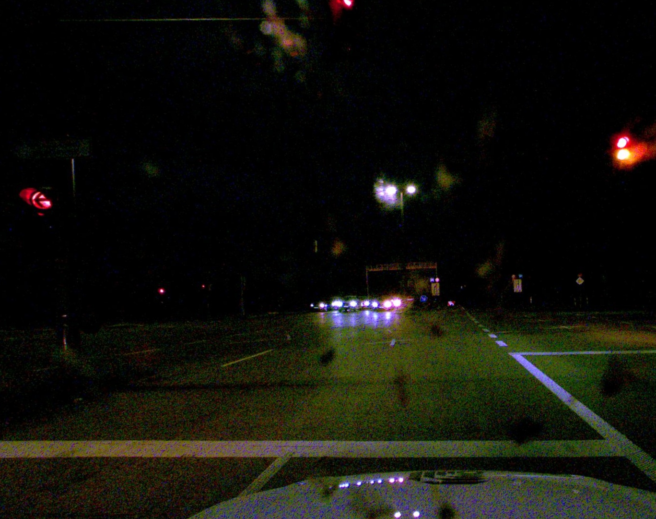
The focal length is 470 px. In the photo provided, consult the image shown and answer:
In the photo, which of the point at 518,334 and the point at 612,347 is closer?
the point at 612,347

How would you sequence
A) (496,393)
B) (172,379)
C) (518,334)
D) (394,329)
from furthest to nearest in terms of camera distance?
(394,329)
(518,334)
(172,379)
(496,393)

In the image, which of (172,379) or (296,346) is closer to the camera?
(172,379)

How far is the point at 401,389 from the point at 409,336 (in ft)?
34.0

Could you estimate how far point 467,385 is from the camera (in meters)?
7.44

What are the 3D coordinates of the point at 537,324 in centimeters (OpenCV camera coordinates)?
(1047, 318, 2170)

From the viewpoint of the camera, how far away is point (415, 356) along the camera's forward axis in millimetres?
11571

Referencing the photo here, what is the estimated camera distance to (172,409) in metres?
7.09

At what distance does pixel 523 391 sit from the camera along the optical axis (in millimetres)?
6720

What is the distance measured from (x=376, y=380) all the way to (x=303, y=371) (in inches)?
84.4

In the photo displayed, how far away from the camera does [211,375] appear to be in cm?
1007

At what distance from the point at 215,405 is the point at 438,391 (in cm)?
326

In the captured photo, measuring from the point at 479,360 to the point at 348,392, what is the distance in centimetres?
406

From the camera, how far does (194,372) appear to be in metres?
10.5

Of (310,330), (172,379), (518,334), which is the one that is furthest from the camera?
(310,330)

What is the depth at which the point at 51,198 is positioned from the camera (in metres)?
8.87

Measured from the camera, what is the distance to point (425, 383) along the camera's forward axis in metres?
7.81

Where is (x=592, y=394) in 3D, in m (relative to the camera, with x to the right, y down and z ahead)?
(3.86, 1.97, 6.11)

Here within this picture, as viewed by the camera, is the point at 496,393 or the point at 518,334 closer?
the point at 496,393

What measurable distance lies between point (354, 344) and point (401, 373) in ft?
21.0

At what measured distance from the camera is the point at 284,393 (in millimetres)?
7735

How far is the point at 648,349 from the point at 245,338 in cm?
1492

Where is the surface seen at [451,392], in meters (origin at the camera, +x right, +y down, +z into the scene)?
(1.90, 2.07, 6.99)
